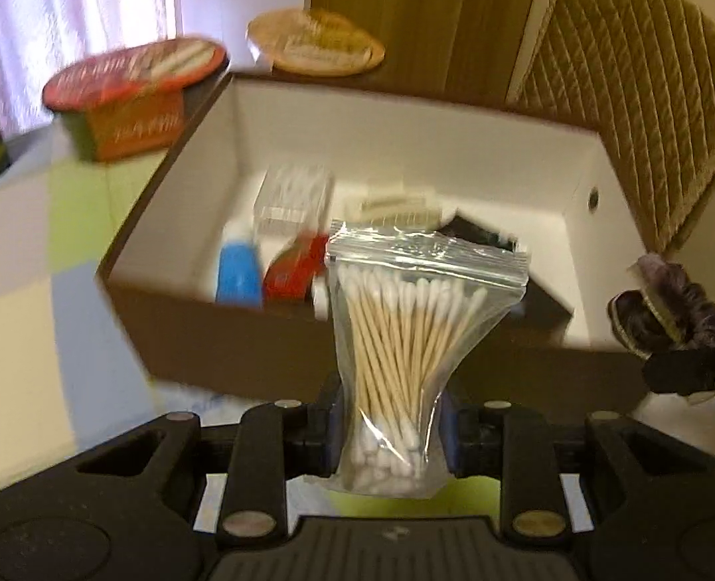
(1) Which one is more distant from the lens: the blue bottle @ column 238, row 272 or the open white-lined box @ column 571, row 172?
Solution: open white-lined box
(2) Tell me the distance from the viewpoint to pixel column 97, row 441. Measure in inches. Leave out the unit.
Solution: 11.8
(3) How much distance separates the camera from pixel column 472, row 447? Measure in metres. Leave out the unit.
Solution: 0.100
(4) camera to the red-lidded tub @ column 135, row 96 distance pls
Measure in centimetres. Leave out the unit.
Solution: 42.0
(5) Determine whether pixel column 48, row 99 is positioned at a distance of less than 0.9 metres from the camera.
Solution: Yes.
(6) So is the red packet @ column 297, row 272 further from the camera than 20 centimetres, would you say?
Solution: Yes.
